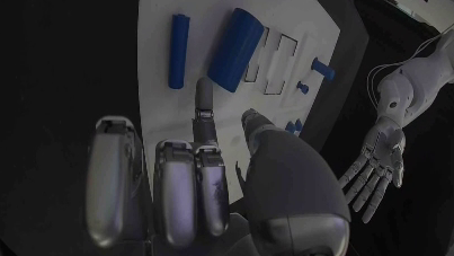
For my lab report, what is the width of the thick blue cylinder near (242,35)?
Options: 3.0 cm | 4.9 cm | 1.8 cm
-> 3.0 cm
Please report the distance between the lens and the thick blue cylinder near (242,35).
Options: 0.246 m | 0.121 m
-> 0.121 m
